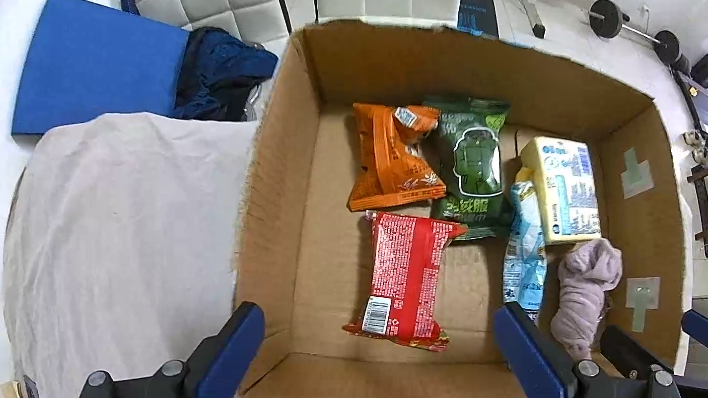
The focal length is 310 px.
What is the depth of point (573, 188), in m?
0.224
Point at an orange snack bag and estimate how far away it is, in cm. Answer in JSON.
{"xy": [396, 176], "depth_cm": 23.6}
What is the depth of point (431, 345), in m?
0.233
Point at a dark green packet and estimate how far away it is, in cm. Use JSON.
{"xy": [468, 131], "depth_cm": 24.0}
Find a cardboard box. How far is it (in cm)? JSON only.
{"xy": [305, 257], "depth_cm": 25.6}
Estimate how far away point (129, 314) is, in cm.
23.6
